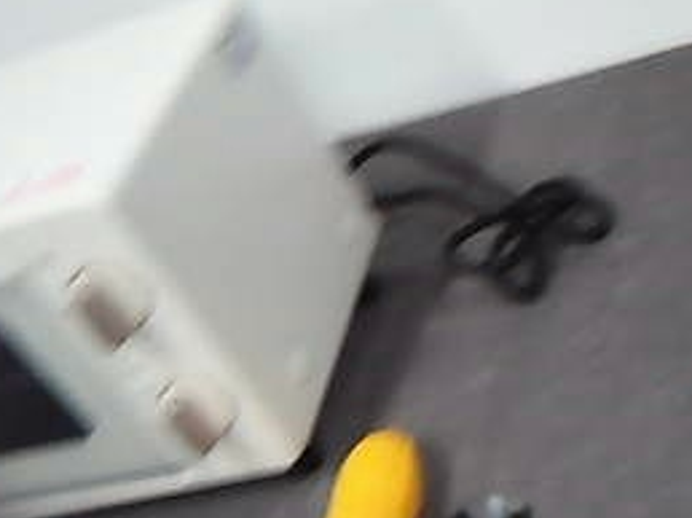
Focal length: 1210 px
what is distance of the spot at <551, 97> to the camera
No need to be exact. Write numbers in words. eighty-five centimetres
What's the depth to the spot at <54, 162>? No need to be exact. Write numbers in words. fifty-seven centimetres
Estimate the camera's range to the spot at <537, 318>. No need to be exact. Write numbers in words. sixty-six centimetres
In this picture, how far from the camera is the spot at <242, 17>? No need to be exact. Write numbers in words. sixty-six centimetres
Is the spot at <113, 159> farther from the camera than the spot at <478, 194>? no
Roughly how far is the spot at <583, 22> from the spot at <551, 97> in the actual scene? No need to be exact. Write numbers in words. six centimetres
